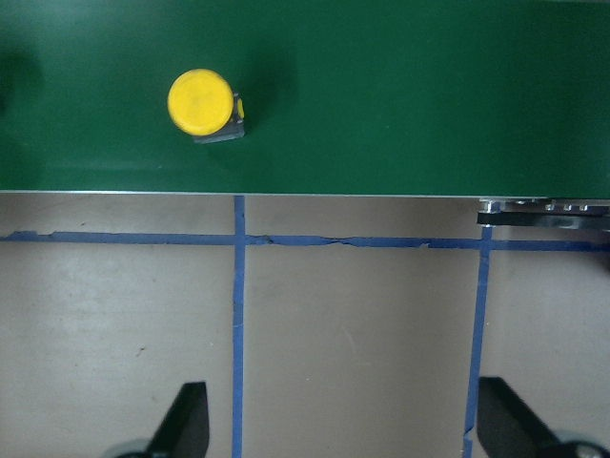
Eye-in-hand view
* **jaw tips to the yellow button @ (200, 99) forward along the tool axis:** 124 mm
* **the yellow button @ (200, 99) vertical alignment error from the tool axis, hand camera:** 128 mm up
